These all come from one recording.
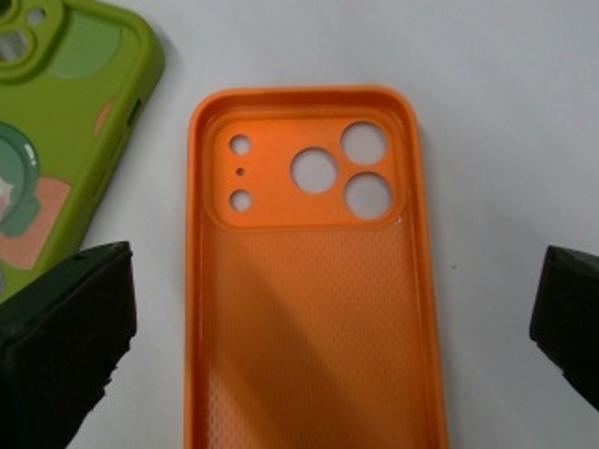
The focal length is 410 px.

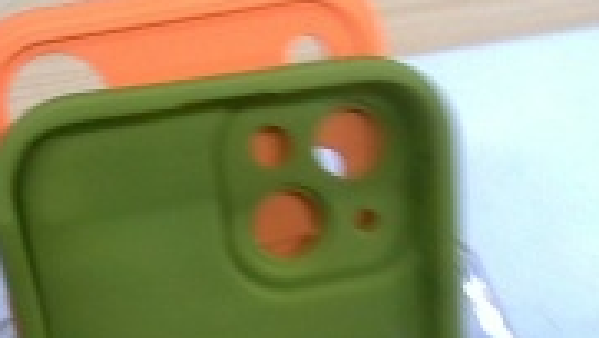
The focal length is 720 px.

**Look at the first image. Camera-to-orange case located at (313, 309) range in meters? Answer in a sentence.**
The distance between the lens and the orange case located at (313, 309) is 0.130 meters.

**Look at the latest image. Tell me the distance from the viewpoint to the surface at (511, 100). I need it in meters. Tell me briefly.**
The surface at (511, 100) sits 0.280 meters from the camera.

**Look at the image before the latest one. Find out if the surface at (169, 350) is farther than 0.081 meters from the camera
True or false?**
true

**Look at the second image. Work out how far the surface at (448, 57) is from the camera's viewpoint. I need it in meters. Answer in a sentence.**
The camera sees the surface at (448, 57) at a depth of 0.291 meters.

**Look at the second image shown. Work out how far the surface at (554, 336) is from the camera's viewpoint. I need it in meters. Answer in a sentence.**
The surface at (554, 336) lies at roughly 0.223 meters from the camera.

